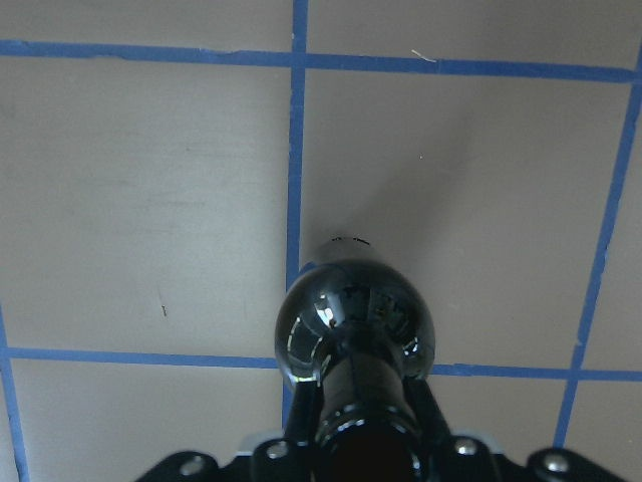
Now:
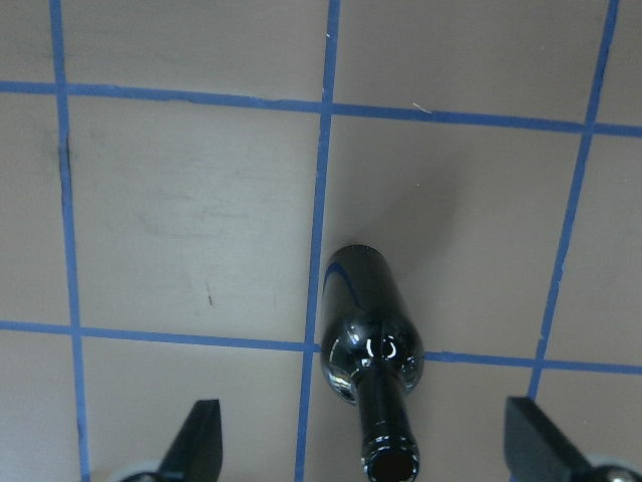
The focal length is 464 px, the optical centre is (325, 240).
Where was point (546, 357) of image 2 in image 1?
[584, 367]
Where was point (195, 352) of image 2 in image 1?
[150, 374]
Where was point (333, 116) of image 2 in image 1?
[308, 71]
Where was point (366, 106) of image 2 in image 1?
[350, 56]
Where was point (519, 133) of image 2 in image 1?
[550, 85]
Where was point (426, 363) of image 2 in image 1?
[436, 378]
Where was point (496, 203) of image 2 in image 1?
[520, 178]
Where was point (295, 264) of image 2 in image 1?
[268, 263]
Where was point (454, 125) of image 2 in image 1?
[466, 77]
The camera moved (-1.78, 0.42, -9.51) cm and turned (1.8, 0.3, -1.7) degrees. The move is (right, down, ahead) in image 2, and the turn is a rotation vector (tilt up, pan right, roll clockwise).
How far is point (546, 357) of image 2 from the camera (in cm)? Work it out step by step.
Same point in image 1: (584, 367)
Lens distortion: small
With the camera's turn undone = (584, 367) rotated by (-1.8, -0.3, 1.7) degrees = (579, 390)
Shift in x = 579 - 546 = 33 px
Pixels from centre = 579 - 325 = 254 px
Depth = (focal length * move right - pixels from centre * move ahead) / shift = (464 * (-1.78) - 254 * (-9.51)) / 33 = (-825.92 - (-2415.54)) / 33 = 1589.62 / 33 = 48.2 cm
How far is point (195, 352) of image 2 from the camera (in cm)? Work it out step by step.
Same point in image 1: (150, 374)
Lens distortion: small
With the camera's turn undone = (150, 374) rotated by (-1.8, -0.3, 1.7) degrees = (141, 385)
Shift in x = 141 - 195 = -54 px
Pixels from centre = 141 - 325 = -184 px
Depth = (focal length * move right - pixels from centre * move ahead) / shift = (464 * (-1.78) - (-184) * (-9.51)) / (-54) = (-825.92 - 1749.84) / (-54) = -2575.76 / (-54) = 47.7 cm
